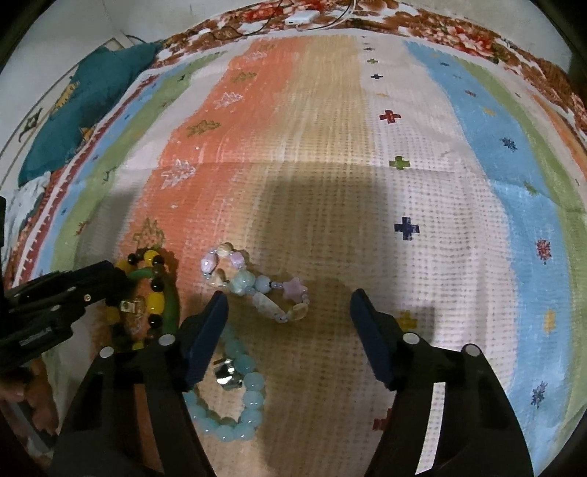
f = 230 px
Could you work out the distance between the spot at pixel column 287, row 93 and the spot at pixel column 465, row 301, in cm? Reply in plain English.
About 26.1 centimetres.

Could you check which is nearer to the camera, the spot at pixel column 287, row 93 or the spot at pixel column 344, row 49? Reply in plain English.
The nearer one is the spot at pixel column 287, row 93.

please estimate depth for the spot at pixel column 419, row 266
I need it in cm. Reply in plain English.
Around 11.6 centimetres.

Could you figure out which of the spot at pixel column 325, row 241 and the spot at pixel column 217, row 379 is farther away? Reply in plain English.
the spot at pixel column 325, row 241

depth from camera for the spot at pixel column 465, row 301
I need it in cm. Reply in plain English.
About 10.0 centimetres from the camera.

